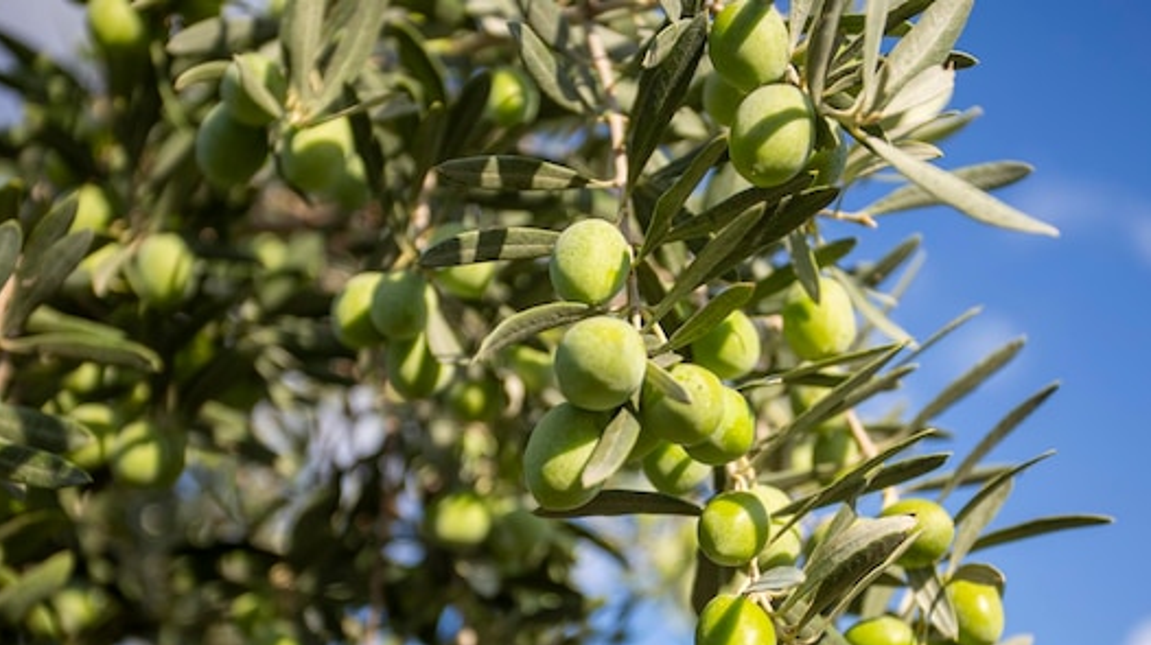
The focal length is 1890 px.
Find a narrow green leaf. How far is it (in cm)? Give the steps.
Position in the image: (955, 189)
Edges: (854, 134), (1055, 235)
Size in pixels = √((1055 − 854)² + (235 − 134)²) = 225 px
True size ≈ 4.8 cm
Distance from the camera = focal length × true size ÷ size in pixels = 1890 × 4.8 ÷ 225 = 40.3 cm
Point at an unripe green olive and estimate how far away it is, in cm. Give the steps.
Position in the image: (563, 455)
Edges: (548, 508), (574, 405)
Size in pixels = √((574 − 548)² + (508 − 405)²) = 106 px
True size ≈ 2.3 cm
Distance from the camera = focal length × true size ÷ size in pixels = 1890 × 2.3 ÷ 106 = 41.0 cm
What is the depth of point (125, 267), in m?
0.605
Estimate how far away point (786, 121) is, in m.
0.404
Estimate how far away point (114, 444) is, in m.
0.584
